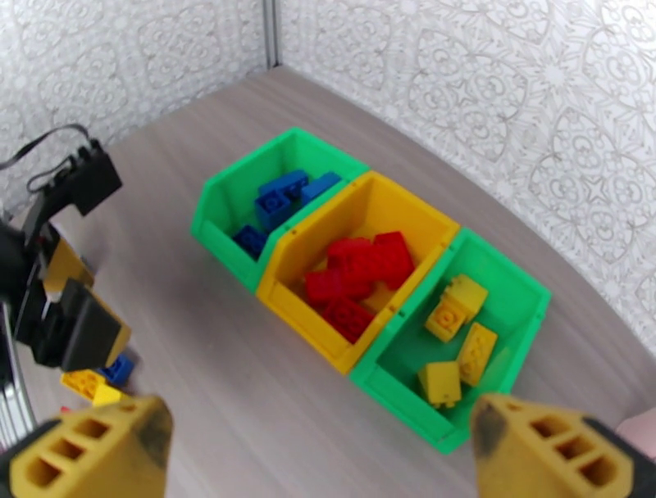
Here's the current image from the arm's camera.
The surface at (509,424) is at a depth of 6.9cm.
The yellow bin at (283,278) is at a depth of 34.1cm.
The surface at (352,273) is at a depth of 34.4cm.
